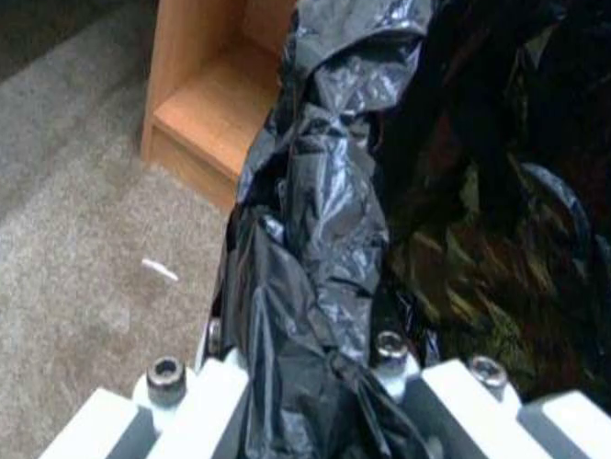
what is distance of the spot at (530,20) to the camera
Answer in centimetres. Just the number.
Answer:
19.4
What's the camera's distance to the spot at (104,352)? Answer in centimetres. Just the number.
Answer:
46.9
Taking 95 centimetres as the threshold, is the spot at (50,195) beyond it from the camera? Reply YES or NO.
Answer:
NO.
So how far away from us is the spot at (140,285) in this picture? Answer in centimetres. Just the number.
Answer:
53.3
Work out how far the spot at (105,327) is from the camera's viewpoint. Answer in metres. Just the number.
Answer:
0.485
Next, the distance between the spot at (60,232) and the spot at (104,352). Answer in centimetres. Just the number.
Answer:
14.3
